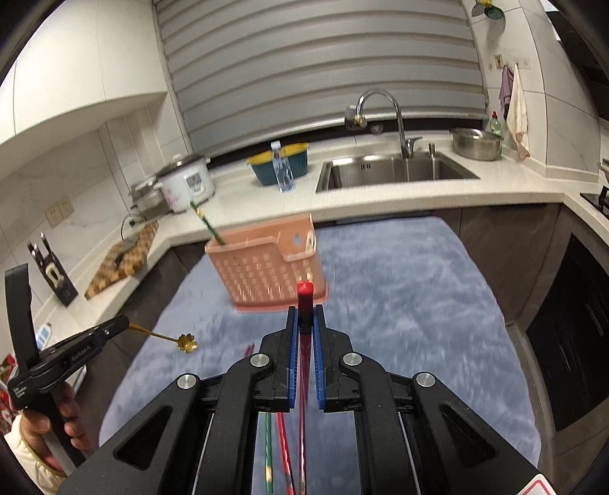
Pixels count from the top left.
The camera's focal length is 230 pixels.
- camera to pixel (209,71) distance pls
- Roughly 88.6 cm
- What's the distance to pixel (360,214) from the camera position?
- Roughly 63.0 cm
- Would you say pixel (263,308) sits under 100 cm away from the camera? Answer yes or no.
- Yes
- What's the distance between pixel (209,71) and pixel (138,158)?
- Roughly 65.4 cm
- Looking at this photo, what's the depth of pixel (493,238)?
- Roughly 60.5 cm
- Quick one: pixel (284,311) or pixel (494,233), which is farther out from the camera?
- Pixel (494,233)
